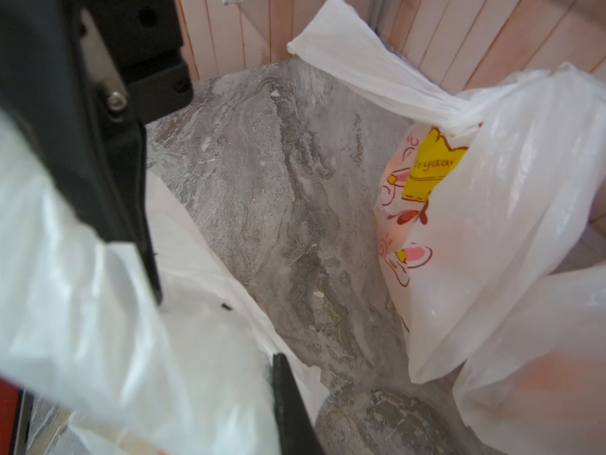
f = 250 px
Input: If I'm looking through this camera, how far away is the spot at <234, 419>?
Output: 2.5 inches.
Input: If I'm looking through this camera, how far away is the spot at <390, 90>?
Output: 8.2 inches.
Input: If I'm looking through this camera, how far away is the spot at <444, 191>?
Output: 8.1 inches.
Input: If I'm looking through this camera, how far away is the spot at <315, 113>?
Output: 19.0 inches.
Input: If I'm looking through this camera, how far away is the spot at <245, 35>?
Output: 22.1 inches.
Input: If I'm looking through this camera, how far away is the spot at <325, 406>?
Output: 10.3 inches.
